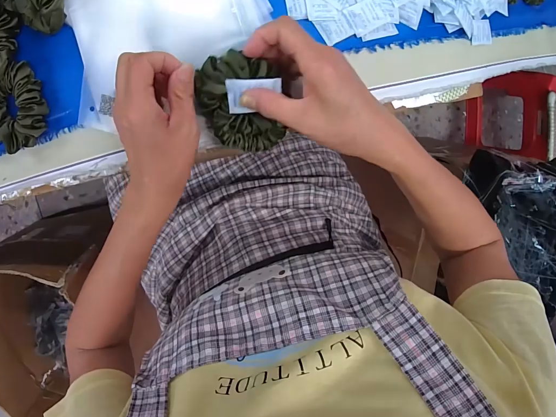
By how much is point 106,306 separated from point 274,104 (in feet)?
0.821

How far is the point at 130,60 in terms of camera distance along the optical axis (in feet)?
0.741

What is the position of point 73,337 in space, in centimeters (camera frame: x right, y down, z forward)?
(-21.3, 15.0, 29.2)

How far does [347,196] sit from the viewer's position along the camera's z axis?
494 millimetres

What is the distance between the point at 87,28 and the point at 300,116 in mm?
233

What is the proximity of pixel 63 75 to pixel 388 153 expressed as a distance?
33.1cm

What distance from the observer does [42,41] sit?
10.14 inches

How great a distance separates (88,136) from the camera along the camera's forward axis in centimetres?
32.4

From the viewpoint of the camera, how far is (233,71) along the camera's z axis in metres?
0.261

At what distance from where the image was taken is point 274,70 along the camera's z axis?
0.900 feet

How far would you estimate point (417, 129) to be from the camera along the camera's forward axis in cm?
114.5

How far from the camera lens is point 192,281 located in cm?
42.1

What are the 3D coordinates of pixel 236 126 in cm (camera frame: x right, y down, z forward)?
(-3.8, -7.7, 30.2)

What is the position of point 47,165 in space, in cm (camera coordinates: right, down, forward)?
(-26.1, -4.5, 30.8)

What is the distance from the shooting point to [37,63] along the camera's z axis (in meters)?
0.264
